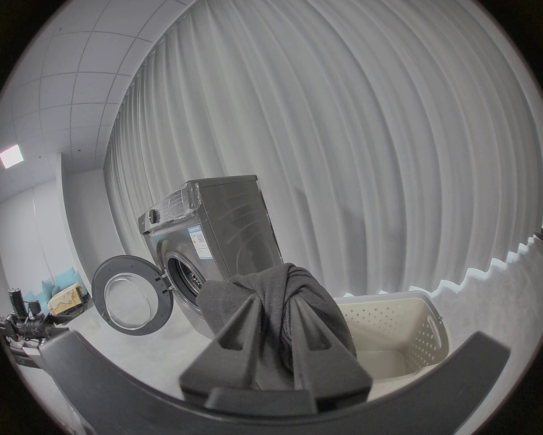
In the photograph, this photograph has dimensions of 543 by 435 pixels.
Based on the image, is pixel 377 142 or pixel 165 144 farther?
pixel 165 144

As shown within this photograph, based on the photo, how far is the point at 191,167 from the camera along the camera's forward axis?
990 mm

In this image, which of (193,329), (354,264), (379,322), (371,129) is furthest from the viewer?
(193,329)

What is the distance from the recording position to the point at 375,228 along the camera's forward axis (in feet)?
1.857

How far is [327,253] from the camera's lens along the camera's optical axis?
707 mm

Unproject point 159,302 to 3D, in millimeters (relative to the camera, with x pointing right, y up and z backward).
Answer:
(-599, -460, -596)

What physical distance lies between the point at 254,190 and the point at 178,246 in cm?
41.4

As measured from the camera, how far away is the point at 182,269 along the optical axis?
71.2 centimetres

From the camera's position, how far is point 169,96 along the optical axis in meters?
0.838

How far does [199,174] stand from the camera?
3.340 ft

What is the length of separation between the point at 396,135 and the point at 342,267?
2.255 ft

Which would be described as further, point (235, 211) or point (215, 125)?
point (215, 125)

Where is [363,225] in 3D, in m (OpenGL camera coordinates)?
(0.405, -0.036, -0.585)

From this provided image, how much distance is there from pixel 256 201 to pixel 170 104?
3.730 feet

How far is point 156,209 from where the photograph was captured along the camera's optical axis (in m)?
0.495

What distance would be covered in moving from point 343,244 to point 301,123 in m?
0.625

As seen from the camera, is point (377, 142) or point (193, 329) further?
point (193, 329)

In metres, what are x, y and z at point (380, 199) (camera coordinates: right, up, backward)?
(0.471, 0.078, -0.545)

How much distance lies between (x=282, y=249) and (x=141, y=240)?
7.511ft

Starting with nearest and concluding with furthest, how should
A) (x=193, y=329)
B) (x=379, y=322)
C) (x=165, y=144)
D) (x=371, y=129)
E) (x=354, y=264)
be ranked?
(x=379, y=322) < (x=371, y=129) < (x=354, y=264) < (x=193, y=329) < (x=165, y=144)

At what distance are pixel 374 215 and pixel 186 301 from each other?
103.7cm

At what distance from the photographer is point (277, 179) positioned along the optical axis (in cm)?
73.7

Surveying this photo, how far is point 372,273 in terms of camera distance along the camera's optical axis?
0.606 metres
